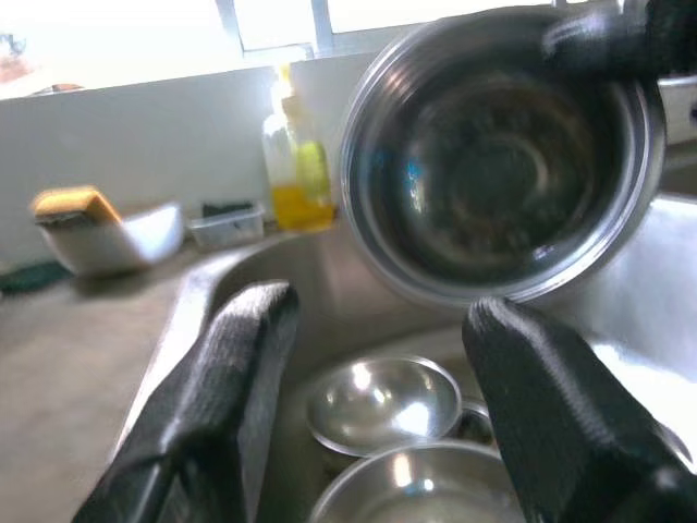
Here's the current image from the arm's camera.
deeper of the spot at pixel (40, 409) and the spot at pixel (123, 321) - the spot at pixel (123, 321)
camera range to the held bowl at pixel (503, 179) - 261 mm
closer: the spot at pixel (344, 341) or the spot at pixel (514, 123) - the spot at pixel (514, 123)
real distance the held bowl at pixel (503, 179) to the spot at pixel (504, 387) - 200 mm
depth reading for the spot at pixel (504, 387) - 85 mm
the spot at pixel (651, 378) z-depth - 452 mm
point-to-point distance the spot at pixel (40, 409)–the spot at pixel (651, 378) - 521 mm
